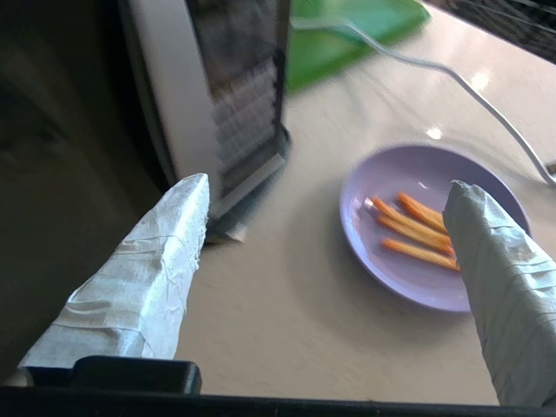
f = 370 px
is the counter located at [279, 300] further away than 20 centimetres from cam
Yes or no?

Yes.

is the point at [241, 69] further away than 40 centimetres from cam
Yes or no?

No.

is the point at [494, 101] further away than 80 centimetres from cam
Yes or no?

No.

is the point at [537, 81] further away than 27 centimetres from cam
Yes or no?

Yes.

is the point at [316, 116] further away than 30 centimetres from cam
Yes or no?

Yes.

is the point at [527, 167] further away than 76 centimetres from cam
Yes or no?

No.

